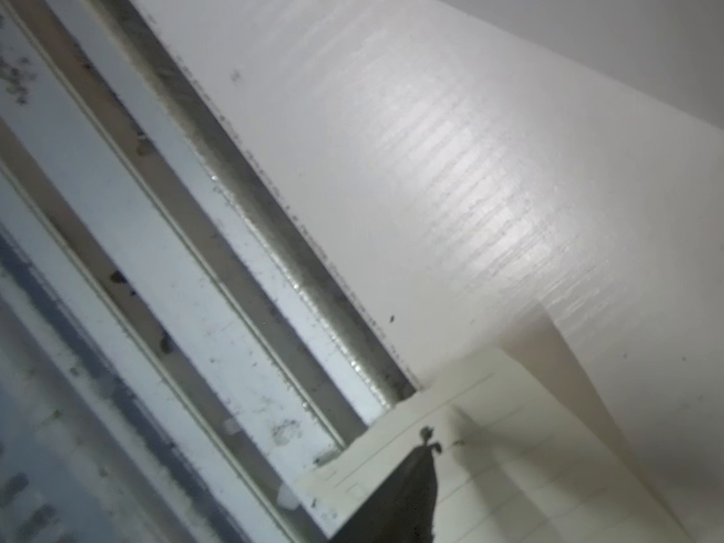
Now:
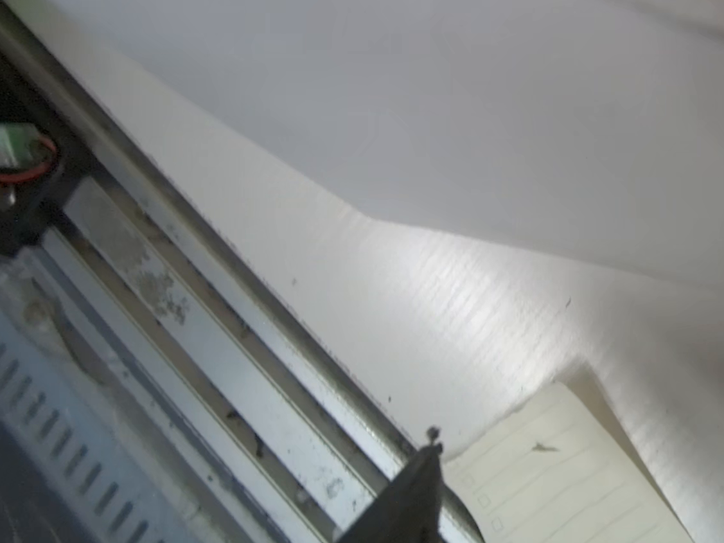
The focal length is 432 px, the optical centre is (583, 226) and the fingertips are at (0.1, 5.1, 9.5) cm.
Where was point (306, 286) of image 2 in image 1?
[253, 89]
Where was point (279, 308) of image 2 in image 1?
[206, 119]
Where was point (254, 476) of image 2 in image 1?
[151, 381]
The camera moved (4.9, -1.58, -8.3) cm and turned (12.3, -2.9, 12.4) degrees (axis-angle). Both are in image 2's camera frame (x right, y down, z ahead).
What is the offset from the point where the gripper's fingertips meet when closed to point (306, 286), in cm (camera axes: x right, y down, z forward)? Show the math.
Match in image 1: (253, 89)
Lens distortion: small, but non-square pixels can throw off triangulation
Depth ~ 19.6 cm
Right of the camera = (x - centre x) * depth / focal length = (306 - 583) * 19.6 / 432 = -12.6 cm
Down from the camera = (y - centre y) * depth / focal length = (286 - 226) * 19.6 / 432 = 2.7 cm
Offset = (right, down, depth) - fingertips = (-12.6, 2.7, 19.6) - (0.1, 5.1, 9.5) = (-12.7, -2.4, 10.1) cm
Is that point where the fingertips would close? no
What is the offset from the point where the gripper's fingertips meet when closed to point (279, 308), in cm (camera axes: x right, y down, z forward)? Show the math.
Match in image 1: (206, 119)
Lens distortion: small
Without the rotation = (206, 119) rotated by (-12.3, 2.9, -12.4) degrees = (243, 292)
Shift in x = 243 - 279 = -36 px
Pixels from centre = 243 - 583 = -340 px
Depth = (focal length * move right - pixels from centre * move ahead) / shift = (432 * 4.9 - (-340) * (-8.3)) / (-36) = (2116.8 - 2822) / (-36) = -705.2 / (-36) = 19.6 cm
Right of the camera ~ -13.8 cm
Down from the camera ~ 3.4 cm
Offset = (right, down, depth) - fingertips = (-13.8, 3.4, 19.6) - (0.1, 5.1, 9.5) = (-13.9, -1.7, 10.1) cm
Is that point where the fingertips would close? no
